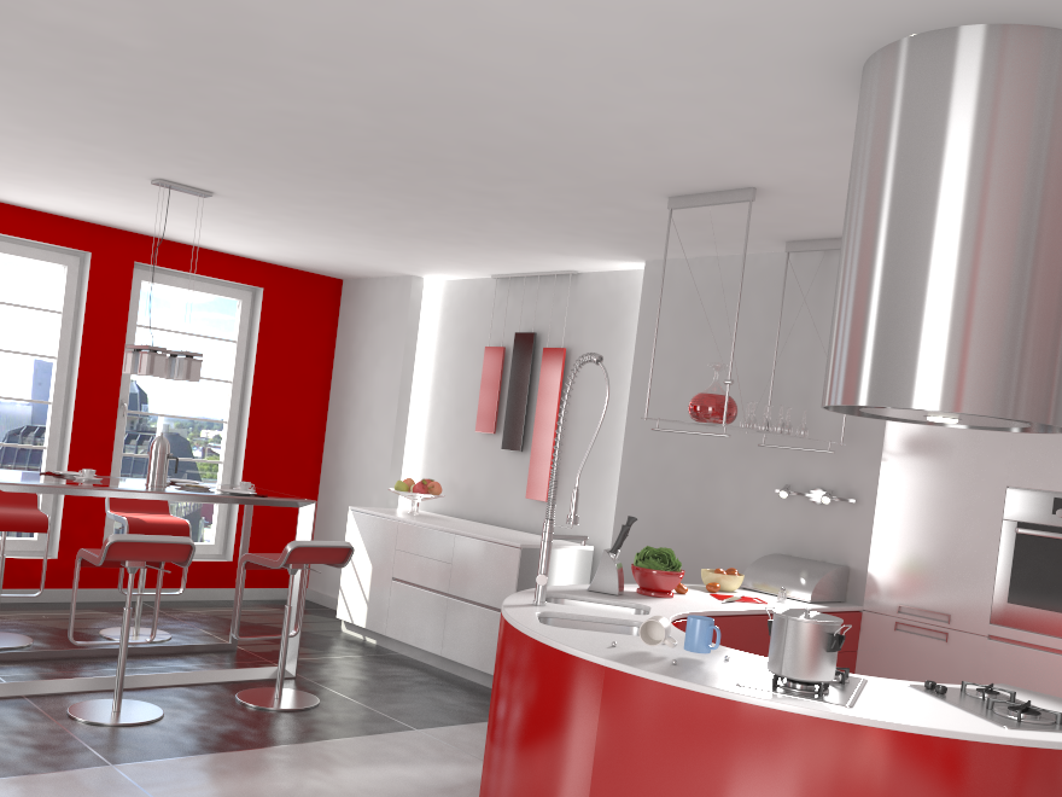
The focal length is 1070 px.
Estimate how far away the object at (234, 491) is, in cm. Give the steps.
Edges: (216, 490), (255, 492)
Actual size ~ 21.3 cm
Size in pixels = sqrt((255 - 216)**2 + (492 - 490)**2) = 39 px
Distance = focal length * actual size / size in pixels = 1070 * 21.3 / 39 = 584.4 cm
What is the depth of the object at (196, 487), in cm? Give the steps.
Edges: (174, 486), (214, 488)
Actual size ~ 22.0 cm
Size in pixels = sqrt((214 - 174)**2 + (488 - 486)**2) = 40 px
Distance = focal length * actual size / size in pixels = 1070 * 22.0 / 40 = 588.5 cm
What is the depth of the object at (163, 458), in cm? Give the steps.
Edges: (164, 432), (158, 491)
Actual size ~ 31.7 cm
Size in pixels = sqrt((164 - 158)**2 + (491 - 432)**2) = 59 px
Distance = focal length * actual size / size in pixels = 1070 * 31.7 / 59 = 574.9 cm
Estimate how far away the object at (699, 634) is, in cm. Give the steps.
Edges: (702, 615), (702, 653)
Actual size ~ 11.3 cm
Size in pixels = 653 - 615 = 38 px
Distance = focal length * actual size / size in pixels = 1070 * 11.3 / 38 = 318.2 cm
